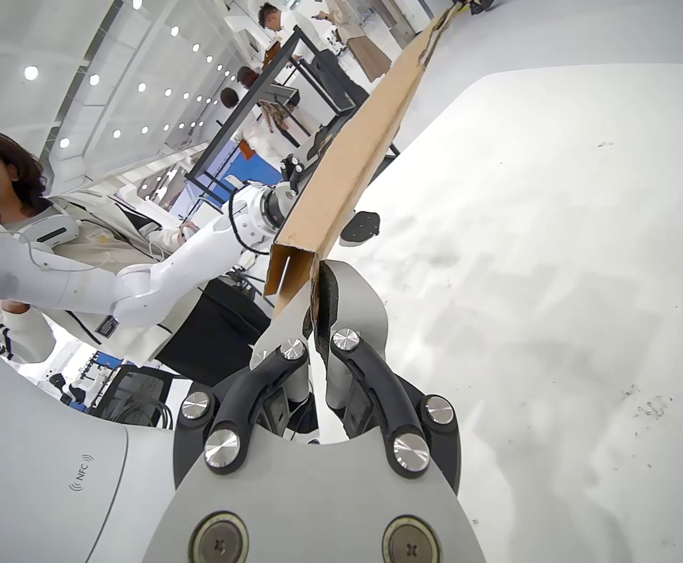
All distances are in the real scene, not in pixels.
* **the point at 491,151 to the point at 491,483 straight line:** 407 millimeters
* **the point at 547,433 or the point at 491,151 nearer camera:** The point at 547,433
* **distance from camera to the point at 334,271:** 116 millimeters
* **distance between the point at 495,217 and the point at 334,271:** 285 millimeters
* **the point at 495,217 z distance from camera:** 300 millimeters
